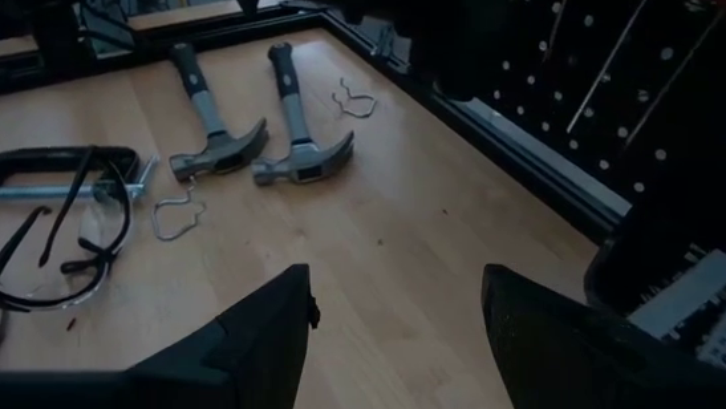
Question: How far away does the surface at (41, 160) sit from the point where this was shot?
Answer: 406 mm

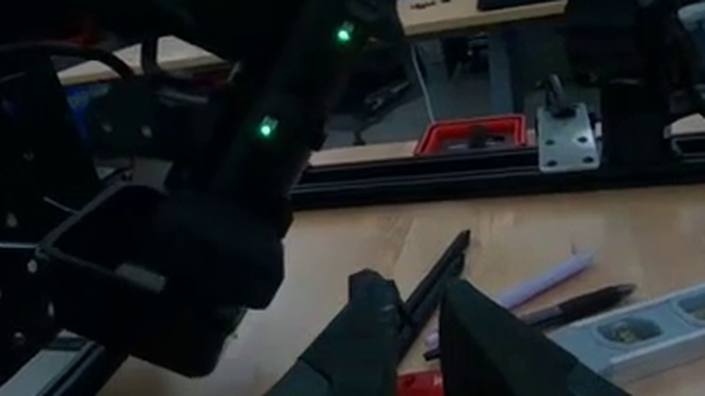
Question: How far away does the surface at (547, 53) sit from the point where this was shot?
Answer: 2045 mm

